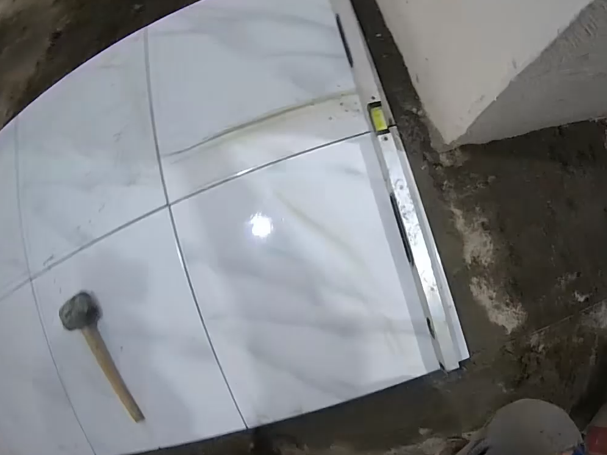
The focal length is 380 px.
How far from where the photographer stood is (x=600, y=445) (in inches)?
17.73

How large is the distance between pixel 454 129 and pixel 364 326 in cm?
33.0

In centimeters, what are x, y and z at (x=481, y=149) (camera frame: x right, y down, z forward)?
(29.2, -14.0, 57.8)

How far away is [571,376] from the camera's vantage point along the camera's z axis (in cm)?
51.5

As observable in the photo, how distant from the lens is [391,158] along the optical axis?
536 millimetres

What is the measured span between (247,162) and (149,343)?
35.8 cm

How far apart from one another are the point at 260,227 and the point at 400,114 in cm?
29.1

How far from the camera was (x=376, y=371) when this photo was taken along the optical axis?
57.2cm

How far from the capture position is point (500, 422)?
317mm

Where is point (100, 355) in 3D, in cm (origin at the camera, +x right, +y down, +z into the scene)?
(-39.8, 21.8, 61.1)

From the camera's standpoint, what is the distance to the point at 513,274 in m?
0.557

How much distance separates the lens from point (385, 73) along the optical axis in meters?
0.595

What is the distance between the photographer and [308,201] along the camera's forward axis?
0.600 metres

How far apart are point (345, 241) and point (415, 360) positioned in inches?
8.81

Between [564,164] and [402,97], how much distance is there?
0.314 metres

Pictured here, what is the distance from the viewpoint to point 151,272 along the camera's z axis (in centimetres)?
62.7

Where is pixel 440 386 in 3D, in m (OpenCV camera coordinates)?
(0.223, 0.267, 0.562)

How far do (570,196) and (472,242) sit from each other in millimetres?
208
